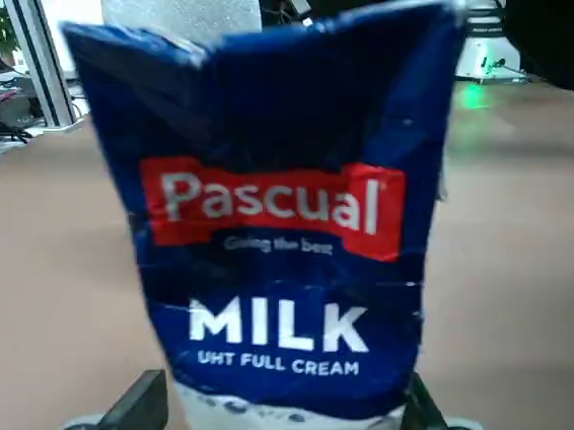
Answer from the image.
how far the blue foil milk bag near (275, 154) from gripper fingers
0.105 m

